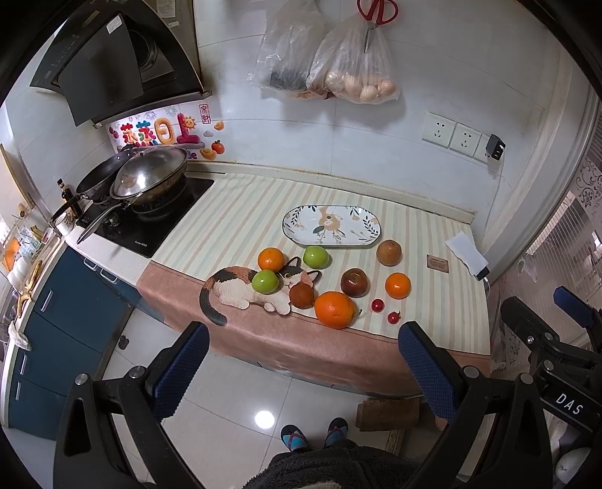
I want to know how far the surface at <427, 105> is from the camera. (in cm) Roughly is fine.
46 cm
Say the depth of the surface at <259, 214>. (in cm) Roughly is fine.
70 cm
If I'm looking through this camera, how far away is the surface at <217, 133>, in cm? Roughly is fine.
74 cm
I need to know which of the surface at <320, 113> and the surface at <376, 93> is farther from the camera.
the surface at <320, 113>
